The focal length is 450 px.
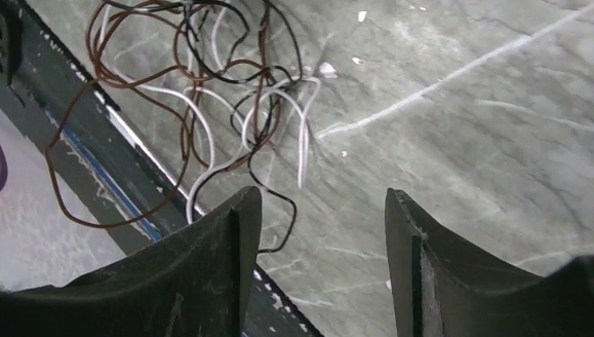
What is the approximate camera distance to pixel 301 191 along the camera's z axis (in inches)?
8.93

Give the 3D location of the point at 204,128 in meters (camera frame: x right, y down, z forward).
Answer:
(-0.051, -0.023, 0.256)

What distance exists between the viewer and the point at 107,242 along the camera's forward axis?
393 millimetres

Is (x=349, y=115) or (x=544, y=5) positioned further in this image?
(x=349, y=115)

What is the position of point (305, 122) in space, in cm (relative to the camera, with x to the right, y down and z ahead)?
(0.4, -2.1, 20.6)

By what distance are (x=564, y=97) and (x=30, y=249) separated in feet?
1.864

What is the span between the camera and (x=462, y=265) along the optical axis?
0.077 m

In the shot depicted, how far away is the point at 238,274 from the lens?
0.387ft

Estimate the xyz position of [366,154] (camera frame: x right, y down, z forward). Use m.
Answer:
(0.031, -0.006, 0.192)

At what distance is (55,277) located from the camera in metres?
0.519

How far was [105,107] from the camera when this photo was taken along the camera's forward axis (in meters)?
0.313

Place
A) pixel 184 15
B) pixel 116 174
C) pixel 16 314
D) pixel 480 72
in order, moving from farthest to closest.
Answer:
pixel 116 174 > pixel 184 15 > pixel 480 72 > pixel 16 314

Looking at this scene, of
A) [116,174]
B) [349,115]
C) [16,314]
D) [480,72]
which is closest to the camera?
[16,314]

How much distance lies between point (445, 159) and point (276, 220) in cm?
10.9

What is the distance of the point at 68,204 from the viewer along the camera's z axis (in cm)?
40.9

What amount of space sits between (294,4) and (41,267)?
0.491 meters

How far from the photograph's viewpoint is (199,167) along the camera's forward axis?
0.899 feet

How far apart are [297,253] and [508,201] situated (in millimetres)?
123

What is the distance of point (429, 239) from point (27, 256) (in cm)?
58.2

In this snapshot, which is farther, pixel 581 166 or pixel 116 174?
pixel 116 174

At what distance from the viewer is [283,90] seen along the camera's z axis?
206mm

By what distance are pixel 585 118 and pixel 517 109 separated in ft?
0.068
